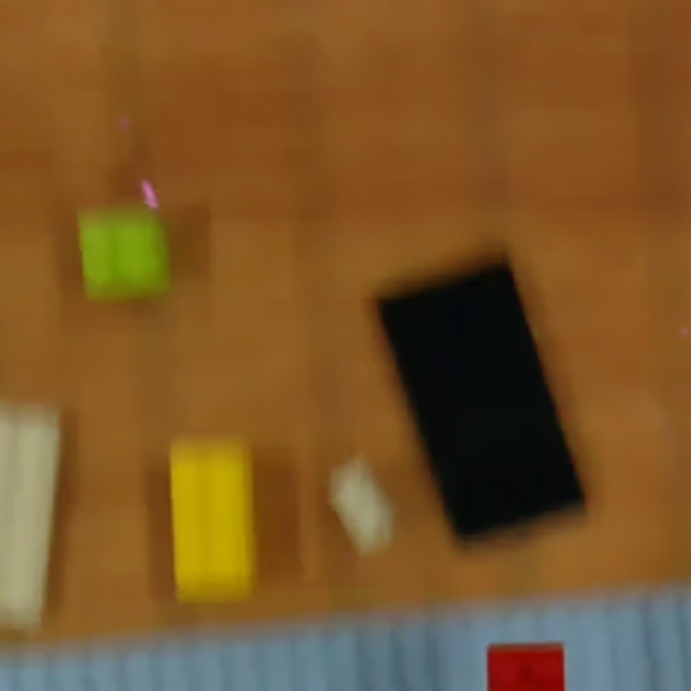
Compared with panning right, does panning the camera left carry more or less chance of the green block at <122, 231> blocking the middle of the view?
more
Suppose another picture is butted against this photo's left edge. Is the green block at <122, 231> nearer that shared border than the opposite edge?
yes
